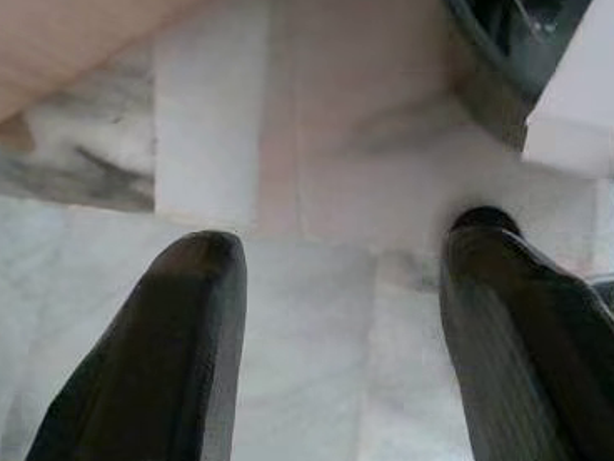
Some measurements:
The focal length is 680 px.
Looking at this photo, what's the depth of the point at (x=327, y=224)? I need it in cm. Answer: It's 67.0cm away.
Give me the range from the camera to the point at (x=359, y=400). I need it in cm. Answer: 64.9cm or so.
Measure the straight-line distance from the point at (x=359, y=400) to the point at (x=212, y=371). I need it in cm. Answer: ~60.3cm
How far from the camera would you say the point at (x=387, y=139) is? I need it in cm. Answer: It's 66.8cm away.
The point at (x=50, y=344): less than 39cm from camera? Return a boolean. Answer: False
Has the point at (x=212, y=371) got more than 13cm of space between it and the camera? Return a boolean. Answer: False
